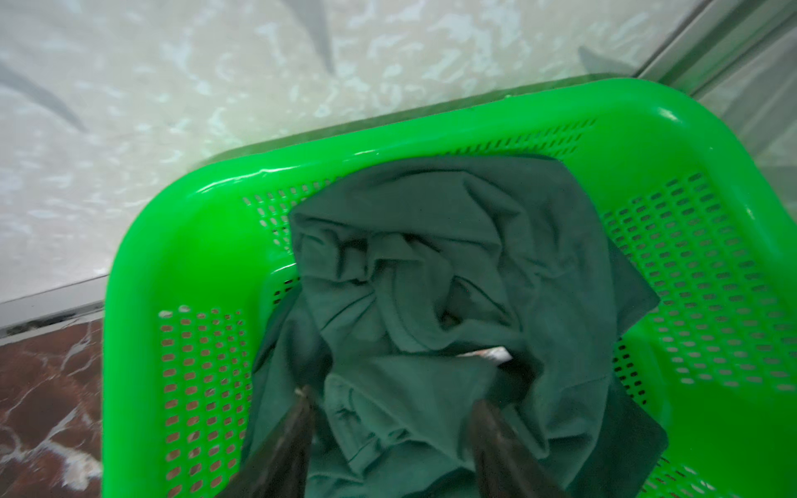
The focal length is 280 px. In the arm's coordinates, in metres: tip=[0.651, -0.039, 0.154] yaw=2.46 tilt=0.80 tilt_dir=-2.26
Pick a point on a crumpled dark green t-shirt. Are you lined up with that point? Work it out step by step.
Crumpled dark green t-shirt: at (453, 267)
Spot straight below the gripper: (384, 389)
Error right in the picture ≈ 0.045 m
Error up in the picture ≈ 0.066 m
Picture right, in the arm's axes = (cos(yaw), sin(yaw)) = (cos(2.46), sin(2.46)) = (-0.777, 0.630)
Picture up, in the arm's axes = (-sin(yaw), cos(yaw)) = (-0.630, -0.777)
Move = error right × picture right + error up × picture up = 0.045 × (-0.777, 0.630) + 0.066 × (-0.630, -0.777) = (-0.077, -0.023) m
Target = tip + move = (0.651, -0.039) + (-0.077, -0.023) = (0.574, -0.062) m
Length of the move = √((-0.077)² + (-0.023)²) = 0.080 m
Lined up (within 0.02 m)? 0.080 ≥ 0.02, so no
